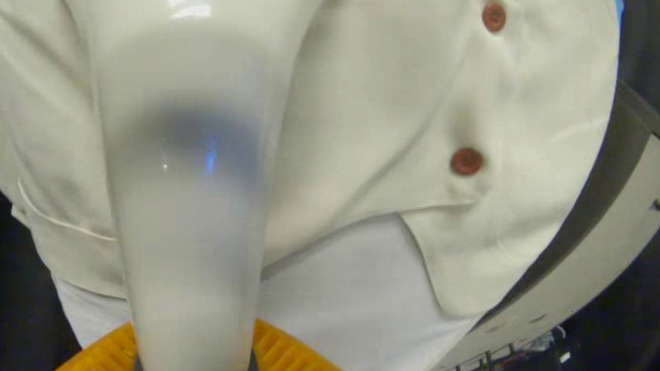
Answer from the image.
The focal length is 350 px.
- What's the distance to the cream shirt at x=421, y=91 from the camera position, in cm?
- The cream shirt at x=421, y=91 sits about 14 centimetres away.
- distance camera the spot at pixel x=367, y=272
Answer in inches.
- Somewhere near 8 inches.
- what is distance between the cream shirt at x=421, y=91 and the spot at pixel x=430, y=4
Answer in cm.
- Roughly 4 centimetres.
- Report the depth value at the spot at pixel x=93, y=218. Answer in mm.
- It's roughly 139 millimetres from the lens.
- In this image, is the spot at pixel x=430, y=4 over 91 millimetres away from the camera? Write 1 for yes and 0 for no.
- 1
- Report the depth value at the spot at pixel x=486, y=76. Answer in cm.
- The spot at pixel x=486, y=76 sits about 14 centimetres away.
